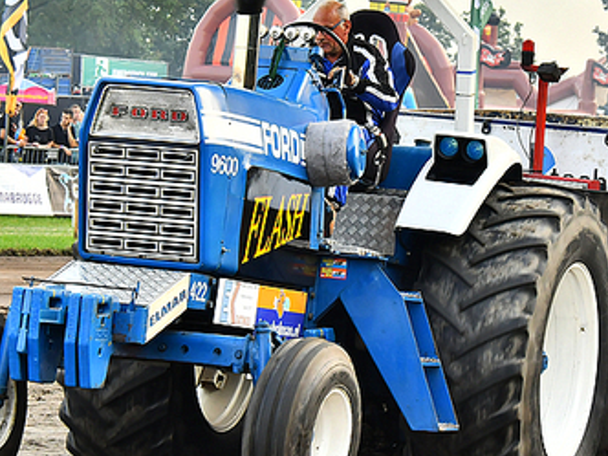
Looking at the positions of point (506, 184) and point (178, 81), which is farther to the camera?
point (506, 184)

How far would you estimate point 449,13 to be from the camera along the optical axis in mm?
6806

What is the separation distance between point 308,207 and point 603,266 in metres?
1.64

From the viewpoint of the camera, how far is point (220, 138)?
554 cm

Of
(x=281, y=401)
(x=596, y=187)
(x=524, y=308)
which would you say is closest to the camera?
(x=281, y=401)

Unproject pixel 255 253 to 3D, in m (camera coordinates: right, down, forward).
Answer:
(-0.20, 0.11, 5.80)

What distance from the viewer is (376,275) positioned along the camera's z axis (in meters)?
6.19

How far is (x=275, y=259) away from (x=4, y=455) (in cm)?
141

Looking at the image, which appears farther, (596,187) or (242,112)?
(596,187)

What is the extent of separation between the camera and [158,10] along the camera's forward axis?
232ft

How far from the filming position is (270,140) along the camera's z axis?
19.1 ft

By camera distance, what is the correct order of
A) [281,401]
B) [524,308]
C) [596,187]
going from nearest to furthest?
[281,401], [524,308], [596,187]

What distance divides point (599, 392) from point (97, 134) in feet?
9.28

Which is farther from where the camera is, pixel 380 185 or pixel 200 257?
pixel 380 185

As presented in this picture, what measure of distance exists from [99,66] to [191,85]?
42.4 metres

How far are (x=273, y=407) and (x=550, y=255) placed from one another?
68.7 inches

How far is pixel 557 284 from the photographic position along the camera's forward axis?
20.8ft

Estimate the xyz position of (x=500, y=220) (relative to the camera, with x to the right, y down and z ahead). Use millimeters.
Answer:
(901, -33, 6382)

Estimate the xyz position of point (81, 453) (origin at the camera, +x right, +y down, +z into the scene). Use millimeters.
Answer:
(-1059, 1073, 6730)

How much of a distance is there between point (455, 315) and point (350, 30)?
66.7 inches

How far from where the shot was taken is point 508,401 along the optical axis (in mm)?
6037

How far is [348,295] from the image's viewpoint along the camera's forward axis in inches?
245

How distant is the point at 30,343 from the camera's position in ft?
17.3
